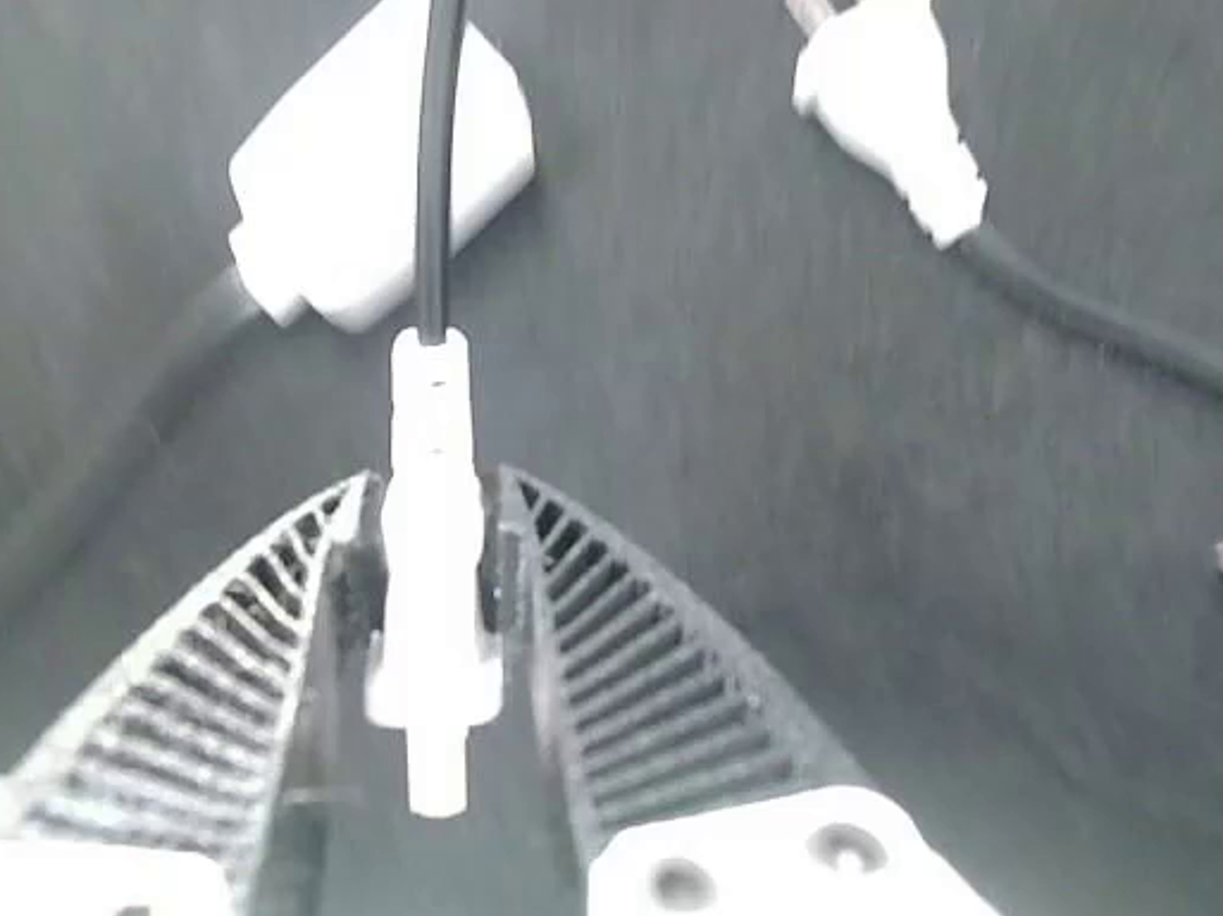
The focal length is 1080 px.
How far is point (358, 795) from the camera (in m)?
0.185
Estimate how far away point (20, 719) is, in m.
0.199
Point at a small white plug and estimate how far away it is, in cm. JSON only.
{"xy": [868, 72], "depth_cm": 20.6}
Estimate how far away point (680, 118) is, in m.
0.212
